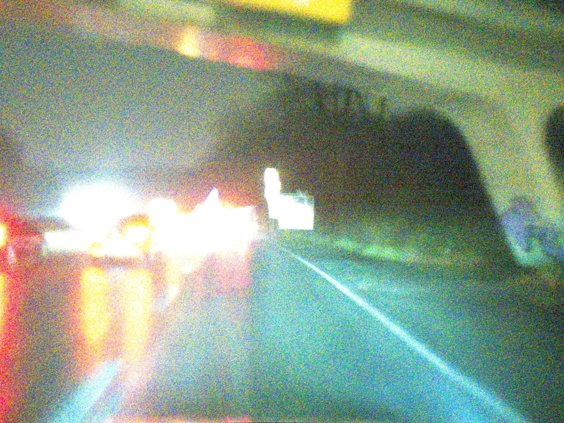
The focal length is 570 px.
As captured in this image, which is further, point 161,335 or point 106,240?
point 106,240

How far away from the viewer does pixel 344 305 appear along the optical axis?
961 centimetres

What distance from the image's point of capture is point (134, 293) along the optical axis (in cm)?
1064

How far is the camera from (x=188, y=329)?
24.0ft

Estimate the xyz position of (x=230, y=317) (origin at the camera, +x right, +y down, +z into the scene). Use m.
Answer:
(-0.76, 1.49, 8.33)

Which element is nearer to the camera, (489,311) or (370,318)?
(370,318)

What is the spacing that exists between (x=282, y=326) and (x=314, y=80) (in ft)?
32.9

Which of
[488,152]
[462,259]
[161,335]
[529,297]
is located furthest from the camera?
[462,259]

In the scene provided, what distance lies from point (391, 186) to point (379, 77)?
10.1m

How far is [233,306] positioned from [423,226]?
1554 cm

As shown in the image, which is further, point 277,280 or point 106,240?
point 106,240

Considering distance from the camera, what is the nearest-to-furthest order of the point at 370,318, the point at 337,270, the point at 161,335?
1. the point at 161,335
2. the point at 370,318
3. the point at 337,270

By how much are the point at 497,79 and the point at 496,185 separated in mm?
3741

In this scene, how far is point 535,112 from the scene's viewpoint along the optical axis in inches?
661

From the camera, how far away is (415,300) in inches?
409

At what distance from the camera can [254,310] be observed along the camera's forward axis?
893cm

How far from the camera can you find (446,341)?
7.03 metres

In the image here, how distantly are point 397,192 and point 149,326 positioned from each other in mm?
19178

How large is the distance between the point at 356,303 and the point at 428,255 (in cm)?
1195

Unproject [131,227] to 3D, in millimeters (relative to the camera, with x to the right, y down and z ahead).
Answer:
(-4038, 422, 15174)

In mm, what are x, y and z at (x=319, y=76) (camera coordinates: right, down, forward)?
(1052, -3612, 15995)

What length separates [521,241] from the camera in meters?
19.1

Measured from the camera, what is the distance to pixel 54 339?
21.9ft
